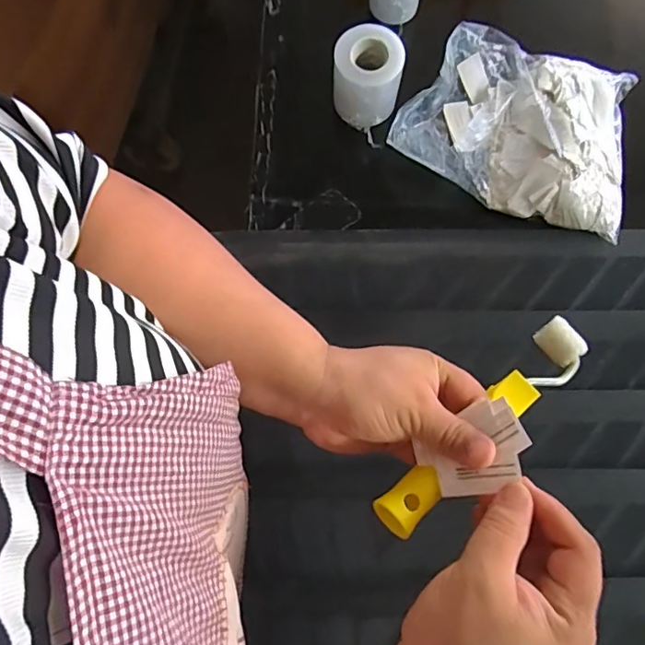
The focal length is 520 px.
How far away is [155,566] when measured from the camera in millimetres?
225

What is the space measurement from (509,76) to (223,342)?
405 mm

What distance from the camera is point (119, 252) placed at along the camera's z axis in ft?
1.034

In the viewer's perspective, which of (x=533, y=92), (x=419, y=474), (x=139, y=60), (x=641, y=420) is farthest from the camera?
(x=139, y=60)

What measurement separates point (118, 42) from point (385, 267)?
3.214 feet

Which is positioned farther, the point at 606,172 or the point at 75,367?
the point at 606,172

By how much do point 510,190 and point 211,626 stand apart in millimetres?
429

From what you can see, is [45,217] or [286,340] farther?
[286,340]

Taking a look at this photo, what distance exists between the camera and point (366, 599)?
0.406 metres

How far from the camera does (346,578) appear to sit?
16.23 inches

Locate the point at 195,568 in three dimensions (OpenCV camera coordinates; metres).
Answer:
(-0.061, 0.119, 0.251)

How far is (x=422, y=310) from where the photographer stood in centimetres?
47.6

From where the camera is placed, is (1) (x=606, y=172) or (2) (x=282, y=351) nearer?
(2) (x=282, y=351)

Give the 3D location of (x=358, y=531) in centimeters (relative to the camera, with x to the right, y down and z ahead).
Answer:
(3.0, 17.0, 42.0)

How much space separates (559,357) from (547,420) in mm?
85

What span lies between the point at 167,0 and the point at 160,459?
1.409 metres

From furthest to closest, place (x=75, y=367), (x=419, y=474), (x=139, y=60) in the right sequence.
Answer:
(x=139, y=60)
(x=419, y=474)
(x=75, y=367)

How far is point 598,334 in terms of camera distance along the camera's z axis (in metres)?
0.467

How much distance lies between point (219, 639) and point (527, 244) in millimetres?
416

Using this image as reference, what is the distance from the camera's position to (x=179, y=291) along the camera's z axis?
12.46 inches

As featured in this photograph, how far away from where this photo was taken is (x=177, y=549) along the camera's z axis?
0.781ft

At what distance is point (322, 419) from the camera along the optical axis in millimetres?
321

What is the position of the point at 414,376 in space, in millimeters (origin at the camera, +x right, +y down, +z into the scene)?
(57, 33, 320)
